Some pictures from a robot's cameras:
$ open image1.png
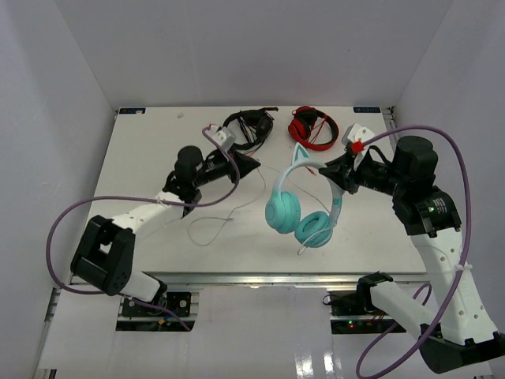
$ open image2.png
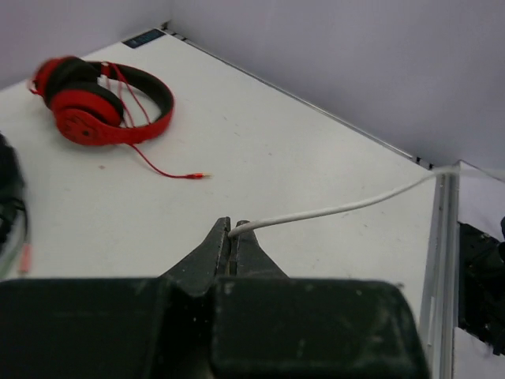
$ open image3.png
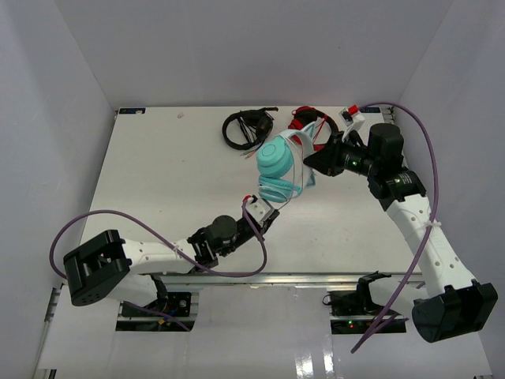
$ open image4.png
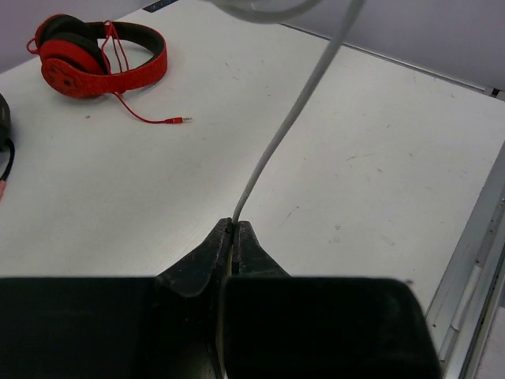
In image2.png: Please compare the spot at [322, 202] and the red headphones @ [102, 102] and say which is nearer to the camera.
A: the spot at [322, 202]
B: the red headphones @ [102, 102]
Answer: B
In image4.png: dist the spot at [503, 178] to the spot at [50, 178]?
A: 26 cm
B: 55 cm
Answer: B
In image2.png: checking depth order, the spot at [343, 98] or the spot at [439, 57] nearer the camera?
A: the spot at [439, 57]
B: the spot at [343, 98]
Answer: A
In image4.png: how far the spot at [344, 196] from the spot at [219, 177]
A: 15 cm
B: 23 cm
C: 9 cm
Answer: A
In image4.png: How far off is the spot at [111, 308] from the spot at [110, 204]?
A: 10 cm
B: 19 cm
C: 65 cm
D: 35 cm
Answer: D
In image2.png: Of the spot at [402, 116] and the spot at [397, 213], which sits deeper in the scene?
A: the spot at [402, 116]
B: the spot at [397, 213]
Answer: A
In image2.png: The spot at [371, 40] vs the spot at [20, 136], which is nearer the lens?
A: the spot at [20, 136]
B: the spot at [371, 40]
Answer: A
